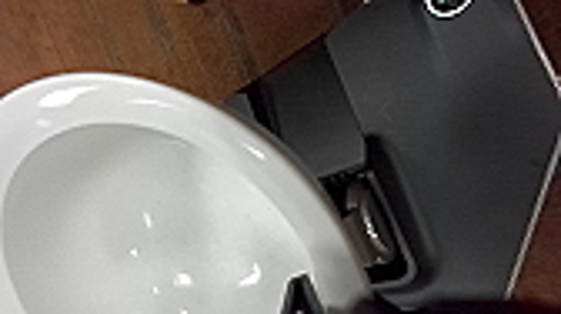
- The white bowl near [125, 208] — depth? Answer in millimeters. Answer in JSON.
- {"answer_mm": 167}
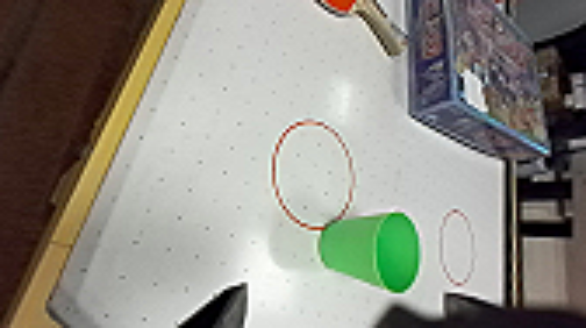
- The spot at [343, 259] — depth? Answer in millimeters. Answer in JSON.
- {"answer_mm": 318}
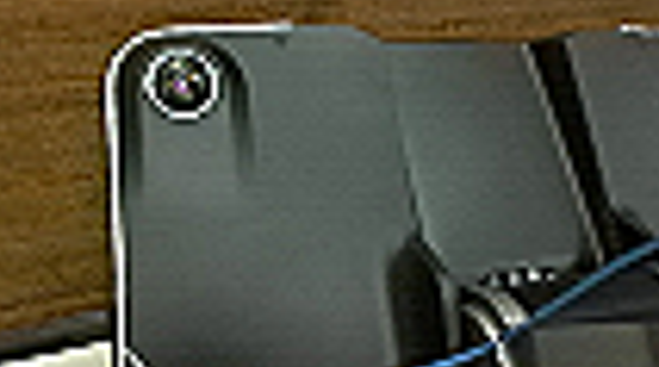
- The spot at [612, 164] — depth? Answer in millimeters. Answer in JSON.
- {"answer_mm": 505}
